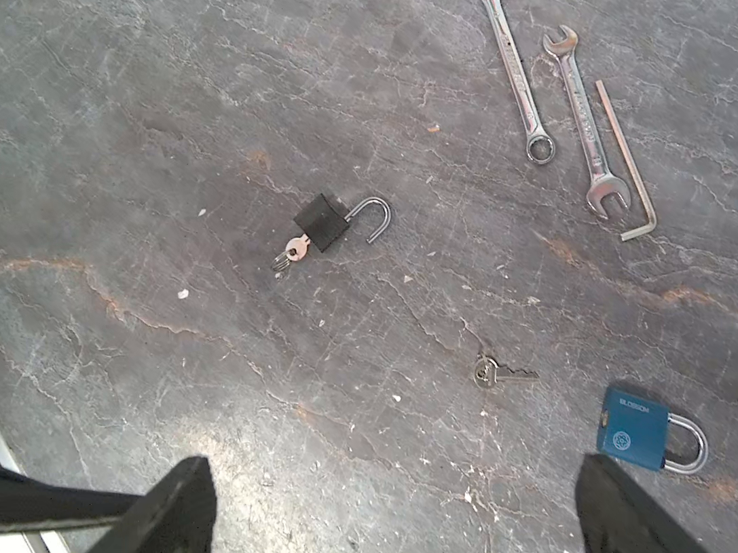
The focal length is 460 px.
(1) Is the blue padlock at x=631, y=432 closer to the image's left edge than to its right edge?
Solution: no
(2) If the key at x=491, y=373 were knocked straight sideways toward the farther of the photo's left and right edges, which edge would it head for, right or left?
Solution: left
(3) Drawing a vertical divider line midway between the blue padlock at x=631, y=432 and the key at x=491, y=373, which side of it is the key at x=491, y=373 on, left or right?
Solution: left
